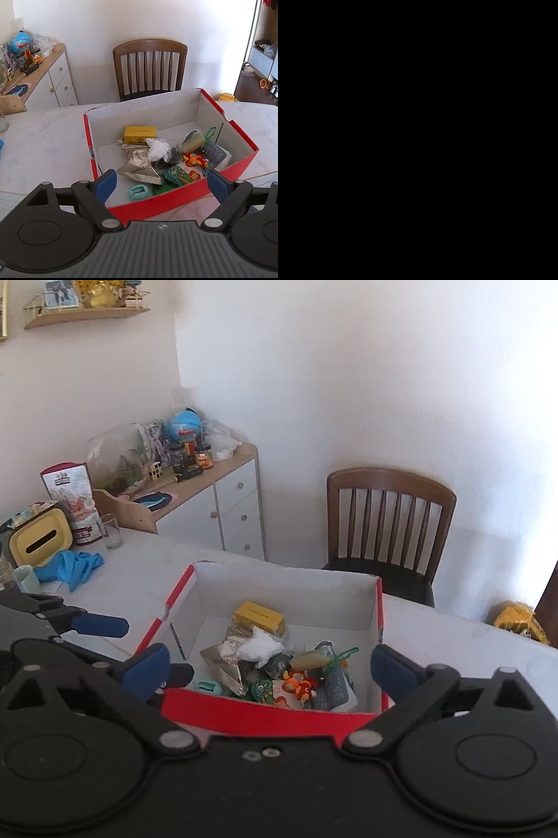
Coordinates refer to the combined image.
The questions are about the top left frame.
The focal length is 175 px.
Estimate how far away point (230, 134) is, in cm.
34.9
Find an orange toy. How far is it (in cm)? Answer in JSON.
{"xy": [194, 158], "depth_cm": 32.6}
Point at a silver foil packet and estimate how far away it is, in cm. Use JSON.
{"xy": [139, 169], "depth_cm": 32.6}
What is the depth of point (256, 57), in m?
2.455
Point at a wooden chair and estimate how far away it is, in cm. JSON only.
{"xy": [153, 67], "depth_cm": 109.2}
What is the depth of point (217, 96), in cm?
141.3
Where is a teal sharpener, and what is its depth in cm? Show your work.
Pixel: (139, 191)
Edges: (128, 194), (150, 189)
Size in pixels = sqrt((150 - 128)^2 + (194 - 189)^2) = 23 px
True size ≈ 4.1 cm
Depth = focal length * true size / size in pixels = 175 * 4.1 / 23 = 31.2 cm
